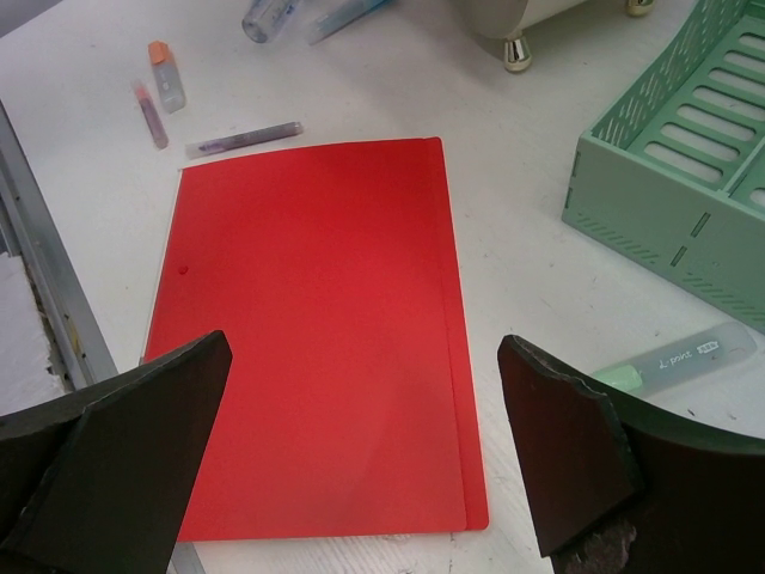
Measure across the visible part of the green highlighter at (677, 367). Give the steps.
True size ≈ 2.5 cm
Endpoints: (668, 344), (683, 383)
Size in pixels = √((683 − 668)² + (383 − 344)²) = 42 px
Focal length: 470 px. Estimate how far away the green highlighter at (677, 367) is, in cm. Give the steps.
Distance = focal length × true size / size in pixels = 470 × 2.5 / 42 = 28.0 cm
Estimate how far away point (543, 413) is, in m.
0.112
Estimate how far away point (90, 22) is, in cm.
63.6
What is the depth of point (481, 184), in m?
0.384
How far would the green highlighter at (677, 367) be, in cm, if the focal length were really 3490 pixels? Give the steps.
Distance = focal length × true size / size in pixels = 3490 × 2.5 / 42 = 207.7 cm
